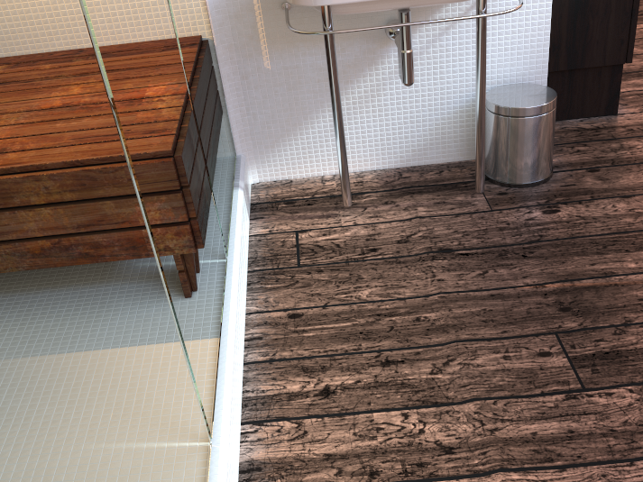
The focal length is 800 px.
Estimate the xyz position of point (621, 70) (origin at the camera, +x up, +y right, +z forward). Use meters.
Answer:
(0.61, 1.08, 2.89)

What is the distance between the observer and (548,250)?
224 centimetres

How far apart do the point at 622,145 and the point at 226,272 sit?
4.97 feet

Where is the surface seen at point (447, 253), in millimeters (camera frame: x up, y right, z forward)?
(-36, 358, 2273)

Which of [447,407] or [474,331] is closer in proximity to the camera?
[447,407]

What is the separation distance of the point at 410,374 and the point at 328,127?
109cm

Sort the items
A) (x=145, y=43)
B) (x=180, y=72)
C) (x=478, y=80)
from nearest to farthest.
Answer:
(x=145, y=43), (x=180, y=72), (x=478, y=80)

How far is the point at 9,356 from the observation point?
2.14 feet

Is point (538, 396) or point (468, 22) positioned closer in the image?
point (538, 396)

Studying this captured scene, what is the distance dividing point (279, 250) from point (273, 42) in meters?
0.66

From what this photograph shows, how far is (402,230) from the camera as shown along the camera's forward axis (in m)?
2.41

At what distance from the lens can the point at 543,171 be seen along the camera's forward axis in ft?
8.38

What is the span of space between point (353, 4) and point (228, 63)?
0.52 m

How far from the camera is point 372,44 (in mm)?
2525

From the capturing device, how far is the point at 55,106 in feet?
2.80

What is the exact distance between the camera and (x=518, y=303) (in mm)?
2040

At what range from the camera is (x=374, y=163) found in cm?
276

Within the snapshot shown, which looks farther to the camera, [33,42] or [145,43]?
[145,43]

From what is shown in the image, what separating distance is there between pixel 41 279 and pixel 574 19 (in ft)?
8.04

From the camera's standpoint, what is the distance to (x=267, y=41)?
2500mm

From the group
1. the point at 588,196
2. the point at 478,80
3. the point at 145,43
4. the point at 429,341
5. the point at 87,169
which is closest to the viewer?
the point at 87,169

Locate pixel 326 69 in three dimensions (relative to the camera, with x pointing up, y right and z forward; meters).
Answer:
(0.55, 0.01, 2.56)

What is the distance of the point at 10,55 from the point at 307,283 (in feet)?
4.97
